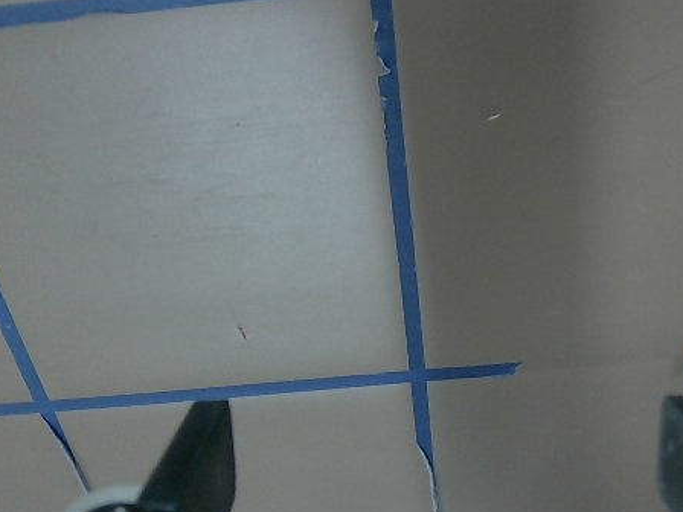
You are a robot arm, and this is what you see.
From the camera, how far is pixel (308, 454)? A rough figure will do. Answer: The range from the camera to pixel (308, 454) is 48 centimetres.
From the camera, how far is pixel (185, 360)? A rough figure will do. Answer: The range from the camera to pixel (185, 360) is 44 centimetres.
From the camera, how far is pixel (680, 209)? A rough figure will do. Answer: The range from the camera to pixel (680, 209) is 37 centimetres.
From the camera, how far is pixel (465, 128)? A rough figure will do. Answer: The range from the camera to pixel (465, 128) is 36 centimetres.
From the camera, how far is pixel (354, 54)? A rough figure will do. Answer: The range from the camera to pixel (354, 54) is 34 centimetres.
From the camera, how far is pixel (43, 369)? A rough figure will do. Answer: The range from the camera to pixel (43, 369) is 45 centimetres.
